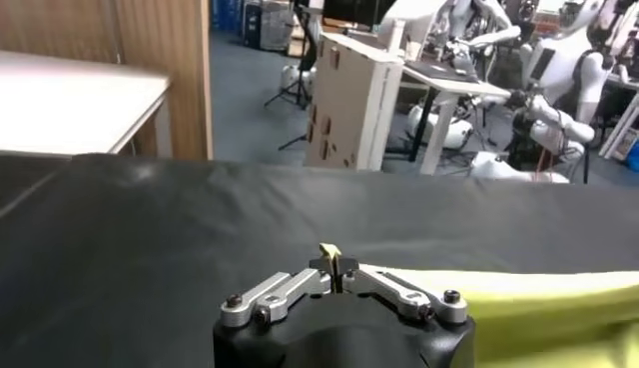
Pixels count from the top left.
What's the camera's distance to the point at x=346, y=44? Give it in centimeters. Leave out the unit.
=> 138.2
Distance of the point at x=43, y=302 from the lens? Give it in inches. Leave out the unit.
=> 11.1
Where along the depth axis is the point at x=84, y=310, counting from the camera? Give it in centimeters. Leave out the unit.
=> 28.1
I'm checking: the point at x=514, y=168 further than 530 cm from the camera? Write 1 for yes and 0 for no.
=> 0
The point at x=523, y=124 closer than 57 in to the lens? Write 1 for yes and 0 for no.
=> 0
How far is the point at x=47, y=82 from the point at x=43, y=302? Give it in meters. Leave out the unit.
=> 0.722
